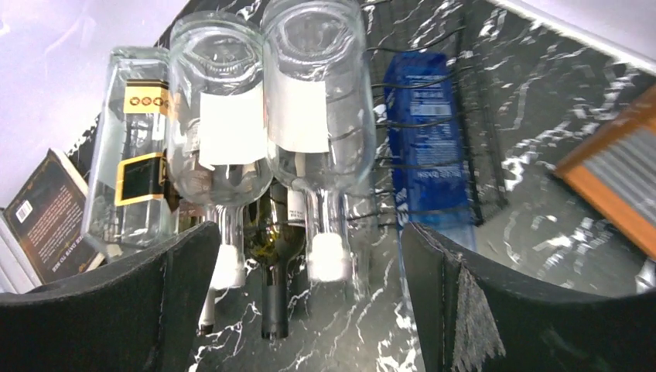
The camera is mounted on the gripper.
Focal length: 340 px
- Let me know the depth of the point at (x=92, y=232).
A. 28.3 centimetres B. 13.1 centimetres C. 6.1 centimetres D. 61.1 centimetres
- A.
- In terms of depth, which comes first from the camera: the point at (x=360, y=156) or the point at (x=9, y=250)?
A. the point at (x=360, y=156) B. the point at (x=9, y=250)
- A.
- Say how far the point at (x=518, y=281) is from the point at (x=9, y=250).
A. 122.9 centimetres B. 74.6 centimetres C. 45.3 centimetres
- B.
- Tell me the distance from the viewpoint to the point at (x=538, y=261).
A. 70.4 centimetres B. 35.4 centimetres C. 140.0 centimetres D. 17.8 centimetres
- B.
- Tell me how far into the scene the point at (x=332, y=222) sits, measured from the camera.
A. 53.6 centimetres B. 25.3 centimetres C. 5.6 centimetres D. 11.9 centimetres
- B.
